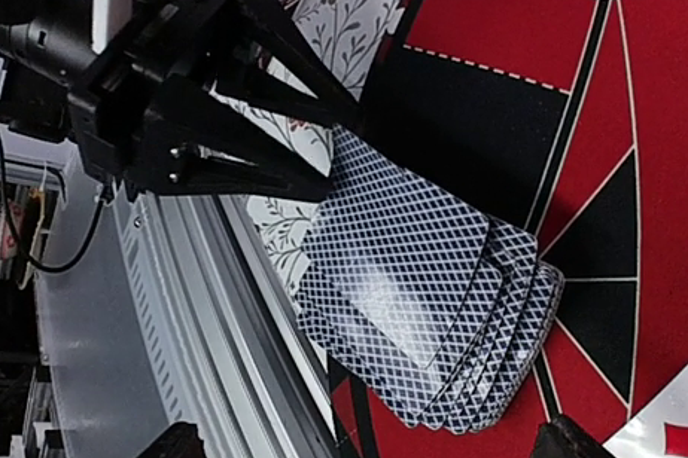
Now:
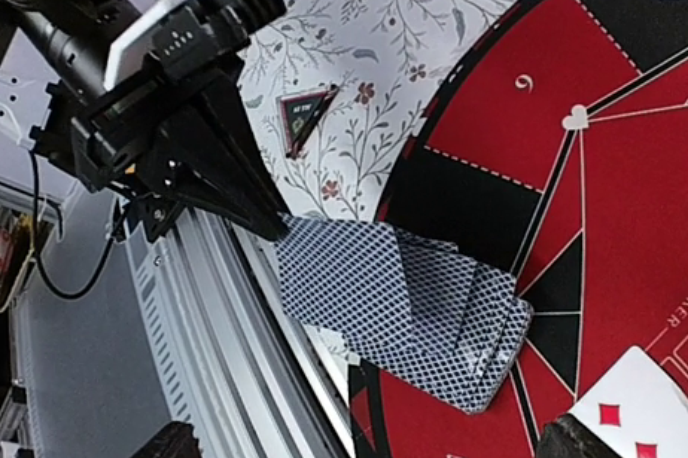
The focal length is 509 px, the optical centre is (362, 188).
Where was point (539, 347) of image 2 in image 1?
[576, 332]
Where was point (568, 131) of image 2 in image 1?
[599, 0]
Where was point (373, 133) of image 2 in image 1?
[342, 38]
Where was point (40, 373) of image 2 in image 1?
[59, 350]
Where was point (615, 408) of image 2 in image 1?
out of view
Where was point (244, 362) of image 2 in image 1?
[222, 338]
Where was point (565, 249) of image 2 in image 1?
[608, 179]
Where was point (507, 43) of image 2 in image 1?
out of view
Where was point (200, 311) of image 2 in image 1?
[179, 277]
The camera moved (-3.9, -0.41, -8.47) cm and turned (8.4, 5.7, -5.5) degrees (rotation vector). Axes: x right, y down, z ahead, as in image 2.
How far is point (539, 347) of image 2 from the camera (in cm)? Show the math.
In image 1: (576, 332)
Lens distortion: too large to triangulate
Depth by eye ~ 23.3 cm
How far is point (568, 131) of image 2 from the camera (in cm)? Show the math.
In image 1: (599, 0)
Lens distortion: too large to triangulate
Depth by eye ~ 26.3 cm
